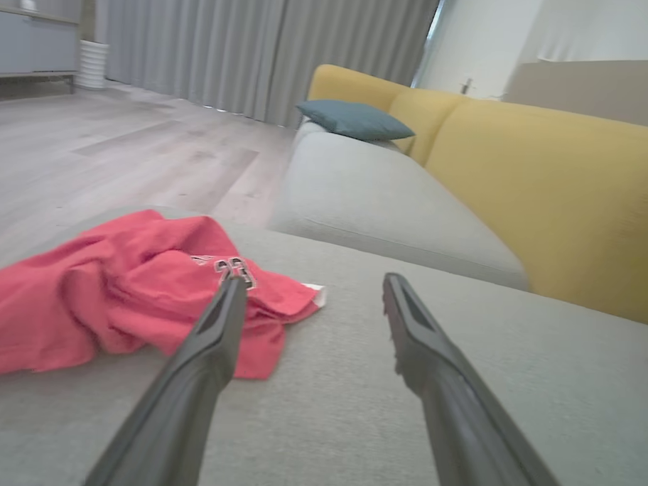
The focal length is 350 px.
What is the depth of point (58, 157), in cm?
144.8
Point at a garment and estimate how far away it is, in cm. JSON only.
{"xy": [111, 294], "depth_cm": 23.0}
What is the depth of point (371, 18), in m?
3.24
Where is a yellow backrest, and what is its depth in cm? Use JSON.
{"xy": [620, 203], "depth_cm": 62.5}
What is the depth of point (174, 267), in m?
0.26
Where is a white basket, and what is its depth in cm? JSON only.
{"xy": [93, 50], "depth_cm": 268.5}
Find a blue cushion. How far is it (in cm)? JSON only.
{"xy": [355, 120], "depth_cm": 169.8}
